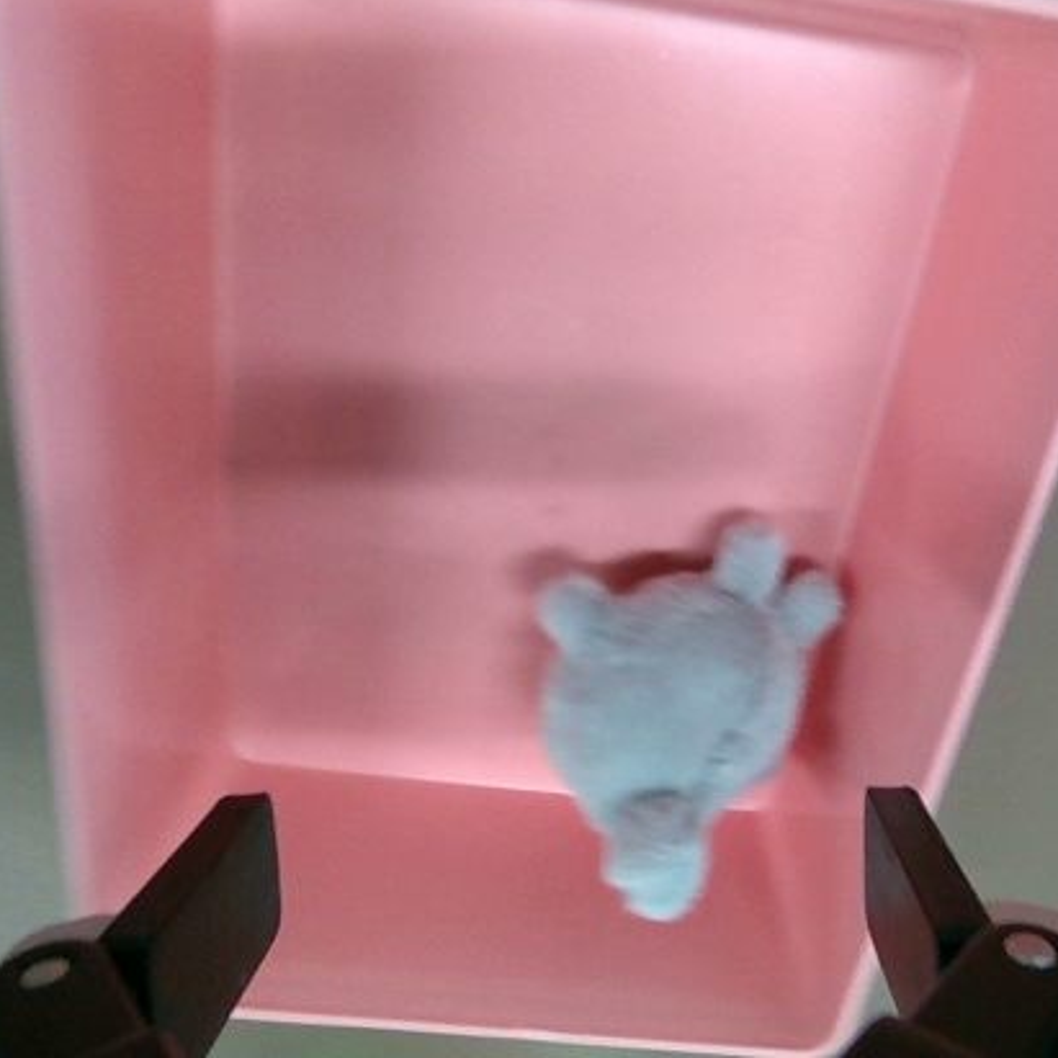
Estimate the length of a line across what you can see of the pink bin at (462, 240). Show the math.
Real size ≈ 23.8 cm
Edge pixels: (17, 392), (1018, 571)
Apparent size = √((1018 - 17)² + (571 - 392)²) = 1017 px
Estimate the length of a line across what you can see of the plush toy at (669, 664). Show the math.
Real size ≈ 10.9 cm
Edge pixels: (581, 807), (758, 520)
Apparent size = √((758 - 581)² + (807 - 520)²) = 337 px
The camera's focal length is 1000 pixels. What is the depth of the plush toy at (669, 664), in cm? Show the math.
Depth = focal length × real size / apparent size = 1000 × 10.9 / 337 = 32.3 cm
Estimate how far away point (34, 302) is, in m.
0.212
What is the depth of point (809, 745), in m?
0.376
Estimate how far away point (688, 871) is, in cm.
28.6
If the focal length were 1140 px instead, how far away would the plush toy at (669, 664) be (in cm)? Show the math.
Depth = focal length × real size / apparent size = 1140 × 10.9 / 337 = 36.9 cm
